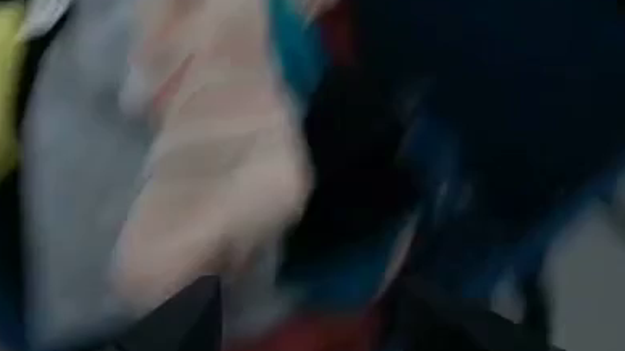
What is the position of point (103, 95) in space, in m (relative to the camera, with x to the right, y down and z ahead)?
(-0.097, -0.037, 0.237)

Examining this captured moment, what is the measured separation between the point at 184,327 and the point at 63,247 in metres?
0.16

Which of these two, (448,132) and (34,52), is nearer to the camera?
(34,52)

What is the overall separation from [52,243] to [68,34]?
0.336 feet

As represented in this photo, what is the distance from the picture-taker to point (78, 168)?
22.9 cm

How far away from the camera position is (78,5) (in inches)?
9.78

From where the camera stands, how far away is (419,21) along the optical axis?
0.33 m

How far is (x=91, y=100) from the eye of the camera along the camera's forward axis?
0.780ft

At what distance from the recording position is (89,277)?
0.679ft

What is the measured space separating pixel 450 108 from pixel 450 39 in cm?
4.3

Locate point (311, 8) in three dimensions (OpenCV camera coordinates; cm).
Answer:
(-0.1, -11.1, 35.8)

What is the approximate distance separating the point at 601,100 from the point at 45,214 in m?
0.27

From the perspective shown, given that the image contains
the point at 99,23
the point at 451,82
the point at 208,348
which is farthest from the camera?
the point at 451,82

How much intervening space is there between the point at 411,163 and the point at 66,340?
0.18 m

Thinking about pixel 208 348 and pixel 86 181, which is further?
pixel 86 181

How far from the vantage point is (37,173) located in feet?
0.74

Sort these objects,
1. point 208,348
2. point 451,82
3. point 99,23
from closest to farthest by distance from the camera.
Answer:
point 208,348
point 99,23
point 451,82

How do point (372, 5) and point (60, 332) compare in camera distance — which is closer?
point (60, 332)

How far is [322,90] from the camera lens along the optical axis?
0.26 metres

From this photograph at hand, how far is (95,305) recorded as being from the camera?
7.90 inches

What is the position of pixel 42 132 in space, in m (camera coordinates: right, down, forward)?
(-0.126, -0.020, 0.234)

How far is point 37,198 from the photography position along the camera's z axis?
222 millimetres

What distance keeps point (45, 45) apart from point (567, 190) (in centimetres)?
28.7
